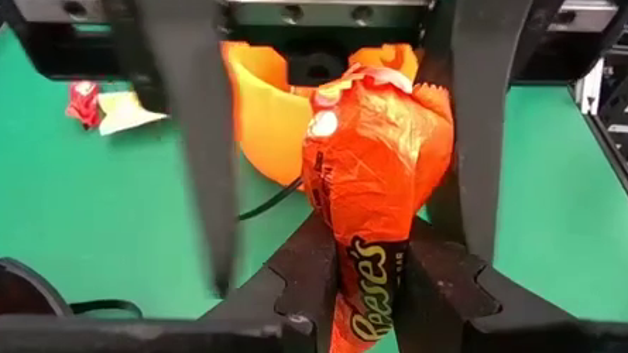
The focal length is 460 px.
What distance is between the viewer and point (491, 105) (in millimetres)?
97

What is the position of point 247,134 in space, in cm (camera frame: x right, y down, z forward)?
(-5.8, -3.7, 39.6)

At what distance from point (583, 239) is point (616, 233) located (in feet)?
0.122

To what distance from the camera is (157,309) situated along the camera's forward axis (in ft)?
1.155

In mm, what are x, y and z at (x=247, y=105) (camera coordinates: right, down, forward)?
(-53, -56, 356)

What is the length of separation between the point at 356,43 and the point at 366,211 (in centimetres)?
7.6

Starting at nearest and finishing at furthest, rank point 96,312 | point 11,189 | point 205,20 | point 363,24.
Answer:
point 205,20 → point 363,24 → point 96,312 → point 11,189

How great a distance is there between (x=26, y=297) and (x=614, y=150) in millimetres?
575

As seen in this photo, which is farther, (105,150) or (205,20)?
(105,150)

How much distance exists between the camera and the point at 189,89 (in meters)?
0.092

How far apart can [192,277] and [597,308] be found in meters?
0.341

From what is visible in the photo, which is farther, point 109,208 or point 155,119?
point 155,119

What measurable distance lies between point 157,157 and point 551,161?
1.360 ft

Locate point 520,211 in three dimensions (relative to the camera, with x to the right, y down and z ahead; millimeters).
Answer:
(201, 33, 454)

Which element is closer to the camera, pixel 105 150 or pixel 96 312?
pixel 96 312

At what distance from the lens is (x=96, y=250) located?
0.375 metres

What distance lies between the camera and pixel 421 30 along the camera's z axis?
0.134 m

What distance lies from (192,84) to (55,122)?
435 mm

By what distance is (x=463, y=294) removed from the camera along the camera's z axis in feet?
0.217

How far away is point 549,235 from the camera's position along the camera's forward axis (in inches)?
17.31

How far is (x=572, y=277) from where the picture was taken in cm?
41.4

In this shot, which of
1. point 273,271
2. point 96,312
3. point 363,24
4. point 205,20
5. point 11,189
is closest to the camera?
point 273,271

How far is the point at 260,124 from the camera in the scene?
0.363m
